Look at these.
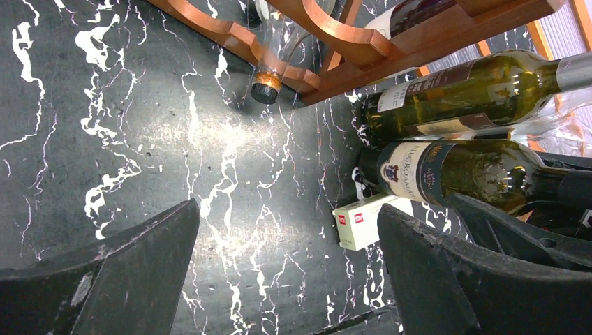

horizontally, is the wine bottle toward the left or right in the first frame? Right
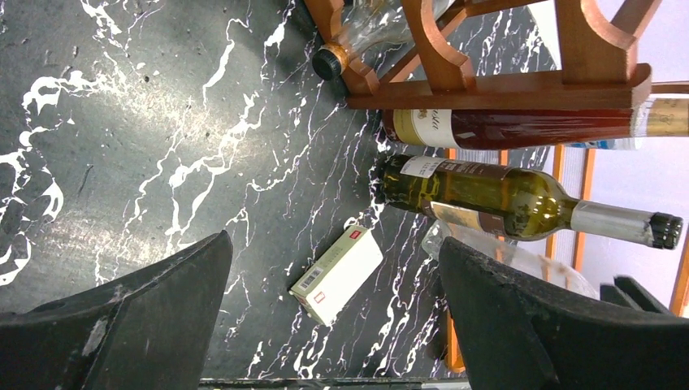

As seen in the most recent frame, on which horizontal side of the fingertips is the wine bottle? Right
